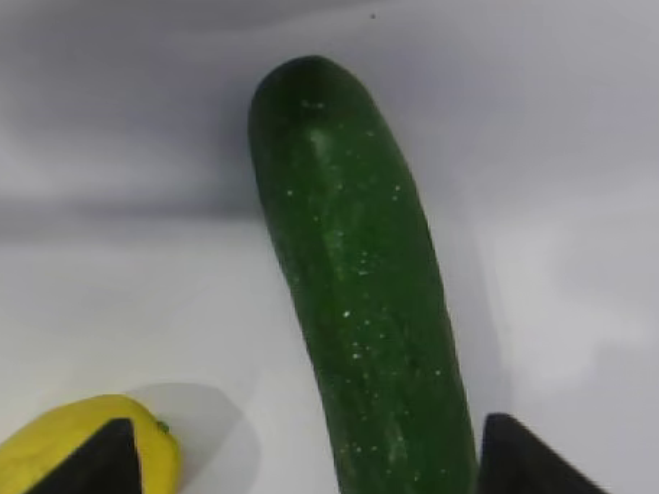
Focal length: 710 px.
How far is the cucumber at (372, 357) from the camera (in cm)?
18.9
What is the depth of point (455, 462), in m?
0.19
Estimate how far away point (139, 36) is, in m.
0.21
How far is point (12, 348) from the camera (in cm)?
20.4
